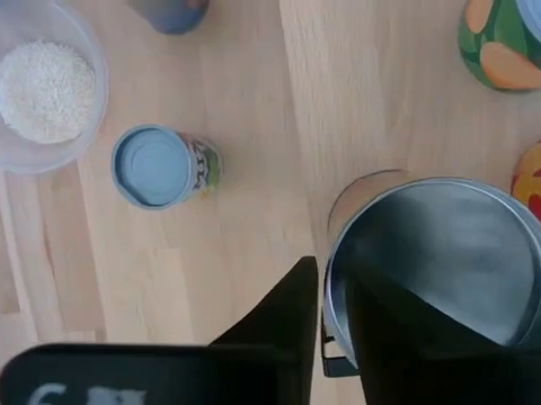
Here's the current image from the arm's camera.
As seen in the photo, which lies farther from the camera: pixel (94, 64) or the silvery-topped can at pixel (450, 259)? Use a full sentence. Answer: Of pixel (94, 64) and the silvery-topped can at pixel (450, 259), the more remote from the camera is pixel (94, 64).
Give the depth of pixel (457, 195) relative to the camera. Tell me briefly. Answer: The camera is separated from pixel (457, 195) by 10.5 centimetres.
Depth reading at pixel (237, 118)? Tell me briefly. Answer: Measured from the camera, pixel (237, 118) is 35.4 centimetres away.
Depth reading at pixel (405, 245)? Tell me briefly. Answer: The picture puts pixel (405, 245) at a depth of 11.0 centimetres.
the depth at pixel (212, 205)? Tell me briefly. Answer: The range from the camera to pixel (212, 205) is 36.5 centimetres.
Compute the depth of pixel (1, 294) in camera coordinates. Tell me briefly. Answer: The camera is separated from pixel (1, 294) by 40.2 centimetres.
